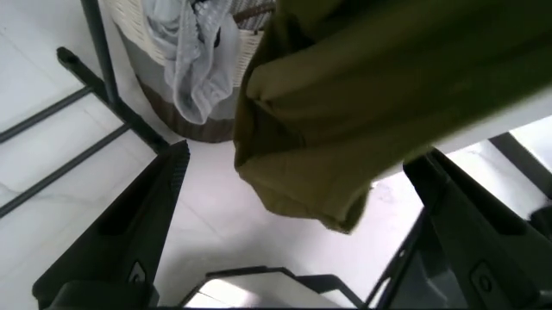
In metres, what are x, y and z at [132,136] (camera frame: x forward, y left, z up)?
(0.760, 0.400, 0.054)

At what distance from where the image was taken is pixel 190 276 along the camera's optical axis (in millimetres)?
700

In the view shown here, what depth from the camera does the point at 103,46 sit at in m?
0.549

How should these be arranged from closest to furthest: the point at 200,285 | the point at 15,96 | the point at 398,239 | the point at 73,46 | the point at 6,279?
the point at 200,285
the point at 6,279
the point at 15,96
the point at 73,46
the point at 398,239

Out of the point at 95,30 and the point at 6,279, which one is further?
the point at 6,279

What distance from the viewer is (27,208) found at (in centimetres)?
62.1

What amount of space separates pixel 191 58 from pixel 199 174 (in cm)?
46.7

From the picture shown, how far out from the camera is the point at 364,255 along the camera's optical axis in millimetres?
920

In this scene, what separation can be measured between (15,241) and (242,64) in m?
0.631

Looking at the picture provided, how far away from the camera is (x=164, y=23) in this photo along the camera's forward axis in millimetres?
362

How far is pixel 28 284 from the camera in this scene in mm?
578

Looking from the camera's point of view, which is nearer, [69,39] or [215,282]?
[215,282]

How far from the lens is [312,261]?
0.840 m

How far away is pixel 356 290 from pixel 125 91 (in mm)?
917

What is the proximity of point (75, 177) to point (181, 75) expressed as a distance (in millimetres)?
488

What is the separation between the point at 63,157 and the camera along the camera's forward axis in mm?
681

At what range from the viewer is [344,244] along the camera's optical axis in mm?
901

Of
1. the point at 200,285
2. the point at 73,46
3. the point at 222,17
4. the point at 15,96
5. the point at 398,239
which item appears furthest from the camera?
the point at 398,239

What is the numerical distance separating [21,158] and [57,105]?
155 millimetres

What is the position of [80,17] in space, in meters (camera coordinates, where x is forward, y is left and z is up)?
(0.816, 0.589, 0.416)

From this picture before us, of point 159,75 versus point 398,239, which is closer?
point 159,75

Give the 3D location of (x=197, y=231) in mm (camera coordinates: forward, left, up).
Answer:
(743, 214, -203)

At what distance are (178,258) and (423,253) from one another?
58.1cm
